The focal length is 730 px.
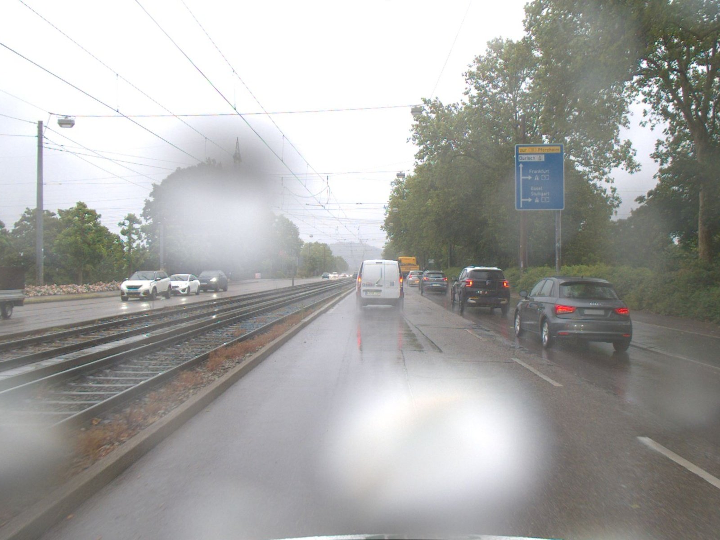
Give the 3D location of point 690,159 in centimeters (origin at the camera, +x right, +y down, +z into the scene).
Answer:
(1240, -392, 2678)

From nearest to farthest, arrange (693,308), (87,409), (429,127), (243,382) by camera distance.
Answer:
1. (87,409)
2. (243,382)
3. (693,308)
4. (429,127)

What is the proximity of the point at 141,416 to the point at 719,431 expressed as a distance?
19.2ft

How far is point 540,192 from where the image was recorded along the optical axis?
127ft

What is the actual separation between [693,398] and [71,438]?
23.6 feet

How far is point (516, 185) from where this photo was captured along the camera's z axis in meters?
39.0

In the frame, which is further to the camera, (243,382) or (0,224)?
(0,224)

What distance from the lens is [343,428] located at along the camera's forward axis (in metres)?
7.00

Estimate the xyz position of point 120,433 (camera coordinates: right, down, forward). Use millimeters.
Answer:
(-2355, 1531, 7262)

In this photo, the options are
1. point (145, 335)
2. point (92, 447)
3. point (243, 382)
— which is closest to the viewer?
point (92, 447)

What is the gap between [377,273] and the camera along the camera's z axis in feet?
83.5

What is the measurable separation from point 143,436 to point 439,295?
38873 mm

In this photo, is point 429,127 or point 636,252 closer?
point 636,252

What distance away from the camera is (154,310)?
28050 mm

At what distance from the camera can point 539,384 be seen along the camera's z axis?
9731 mm

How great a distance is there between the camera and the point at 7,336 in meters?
17.8

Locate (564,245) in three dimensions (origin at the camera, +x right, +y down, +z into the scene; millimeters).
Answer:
(15484, -1743, 54510)

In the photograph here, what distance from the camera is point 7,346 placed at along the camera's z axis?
1708 cm

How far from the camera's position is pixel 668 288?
24072 millimetres

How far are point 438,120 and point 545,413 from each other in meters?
44.2

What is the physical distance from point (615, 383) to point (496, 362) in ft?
9.18

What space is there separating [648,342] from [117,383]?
9.27m

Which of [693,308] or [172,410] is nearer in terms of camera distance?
[172,410]
